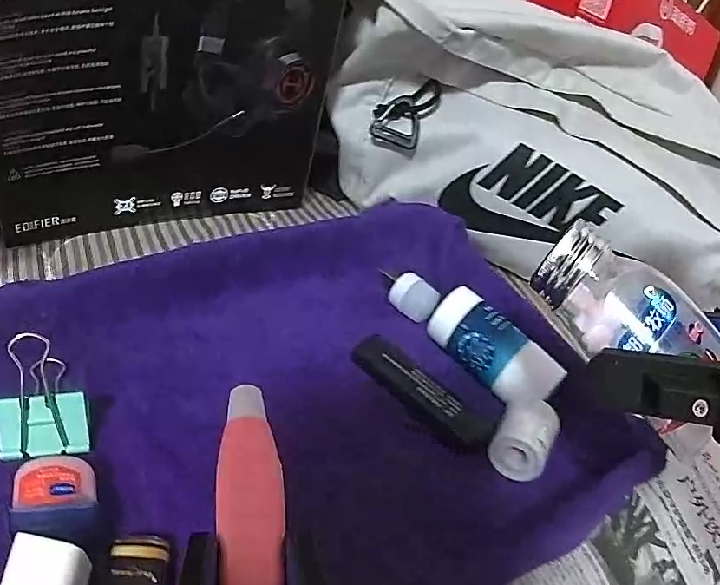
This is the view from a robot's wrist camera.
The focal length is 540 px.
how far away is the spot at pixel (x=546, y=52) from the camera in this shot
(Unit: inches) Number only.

13.1

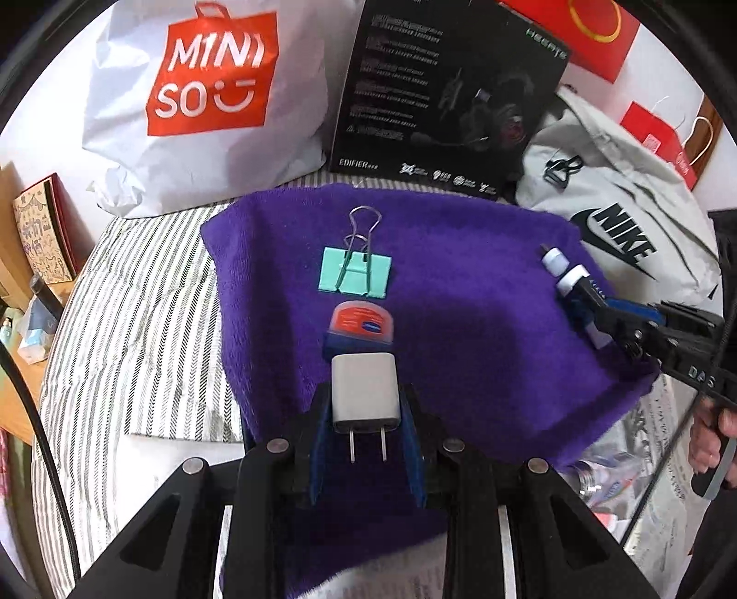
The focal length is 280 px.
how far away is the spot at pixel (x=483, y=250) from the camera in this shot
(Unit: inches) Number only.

9.1

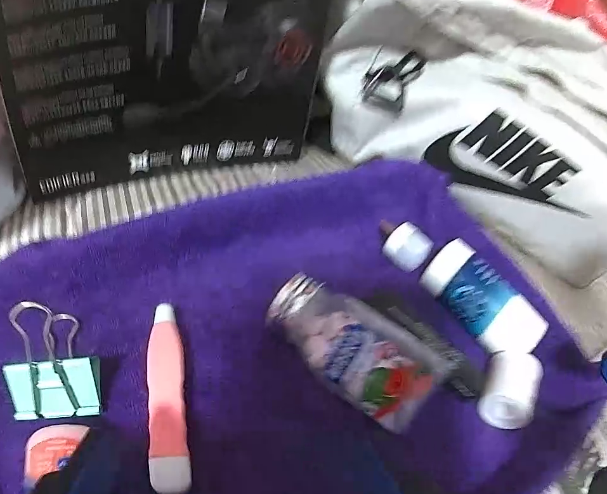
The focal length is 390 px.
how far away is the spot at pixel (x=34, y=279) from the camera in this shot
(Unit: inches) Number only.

6.1

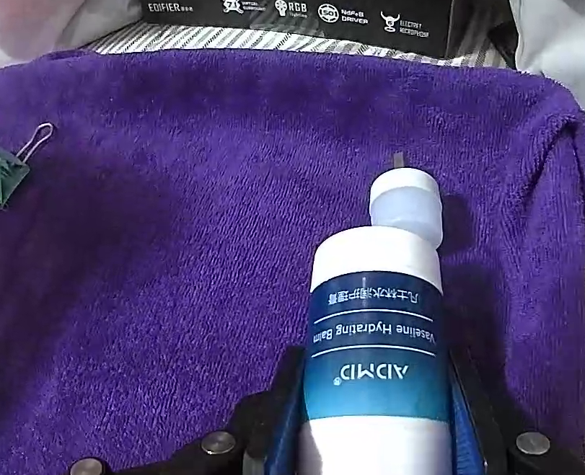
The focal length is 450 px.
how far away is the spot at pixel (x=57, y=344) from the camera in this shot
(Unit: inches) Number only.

5.8

